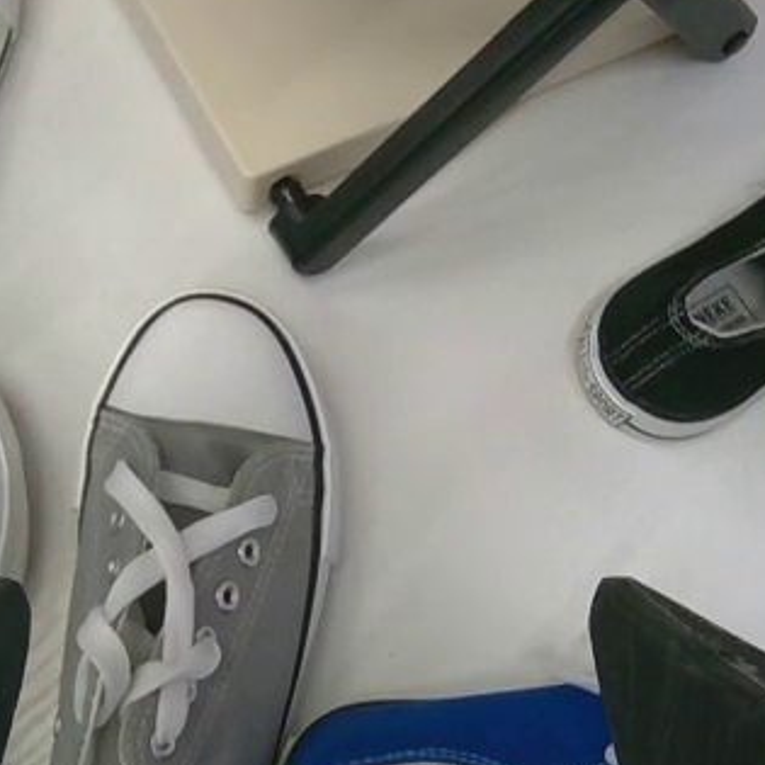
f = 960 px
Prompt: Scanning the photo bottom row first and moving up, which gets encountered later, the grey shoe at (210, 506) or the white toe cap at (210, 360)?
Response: the white toe cap

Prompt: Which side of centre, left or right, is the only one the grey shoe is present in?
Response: left

